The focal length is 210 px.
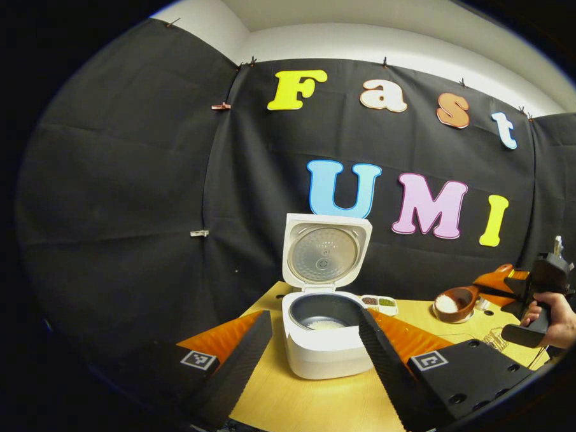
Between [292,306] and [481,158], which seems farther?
[481,158]

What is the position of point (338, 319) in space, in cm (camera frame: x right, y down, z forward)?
(14.3, 35.4, 52.8)

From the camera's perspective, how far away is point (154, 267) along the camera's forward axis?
69.5 cm

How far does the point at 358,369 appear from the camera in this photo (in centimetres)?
29.9

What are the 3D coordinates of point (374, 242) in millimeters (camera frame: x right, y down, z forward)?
(381, 132, 835)

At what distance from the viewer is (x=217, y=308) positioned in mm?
979

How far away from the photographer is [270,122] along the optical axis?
0.935 m

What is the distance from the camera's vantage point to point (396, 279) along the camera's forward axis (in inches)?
31.32

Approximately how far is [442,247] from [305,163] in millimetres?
786

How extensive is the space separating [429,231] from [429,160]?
37.6cm

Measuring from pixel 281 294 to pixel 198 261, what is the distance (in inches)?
18.05

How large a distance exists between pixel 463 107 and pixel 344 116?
0.687m

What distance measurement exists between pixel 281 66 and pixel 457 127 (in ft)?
3.456

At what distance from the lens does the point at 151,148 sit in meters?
0.633

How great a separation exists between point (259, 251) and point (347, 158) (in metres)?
0.664

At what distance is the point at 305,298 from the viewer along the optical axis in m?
0.530

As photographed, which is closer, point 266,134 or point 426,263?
point 426,263

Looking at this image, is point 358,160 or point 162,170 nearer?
point 162,170

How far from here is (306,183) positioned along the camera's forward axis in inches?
35.73

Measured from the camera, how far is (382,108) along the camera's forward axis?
777 mm

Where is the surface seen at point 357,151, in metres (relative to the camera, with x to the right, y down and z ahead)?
(0.306, -0.337, 0.839)
